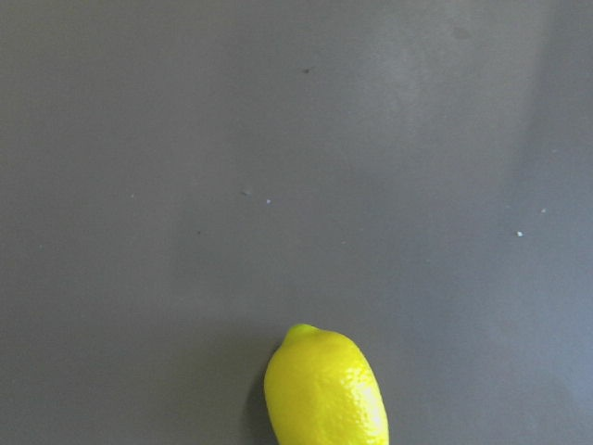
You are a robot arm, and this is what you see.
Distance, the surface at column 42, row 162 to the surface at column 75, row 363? Straight line: 13.5 cm.
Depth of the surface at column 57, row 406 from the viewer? Depth: 27.0 cm.
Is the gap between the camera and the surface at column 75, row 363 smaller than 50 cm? Yes
